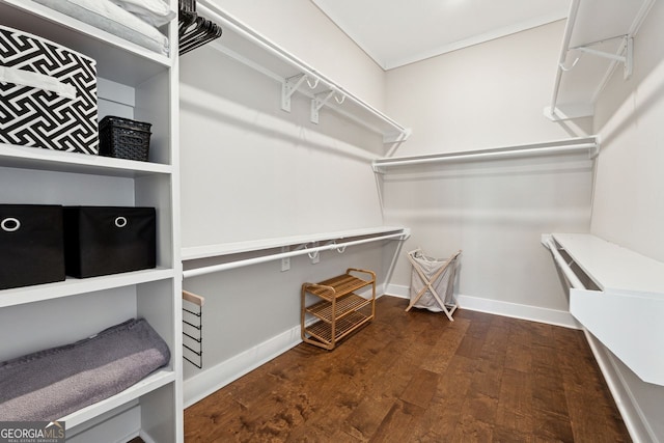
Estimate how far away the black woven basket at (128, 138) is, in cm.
95.9
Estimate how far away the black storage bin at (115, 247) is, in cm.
90.8
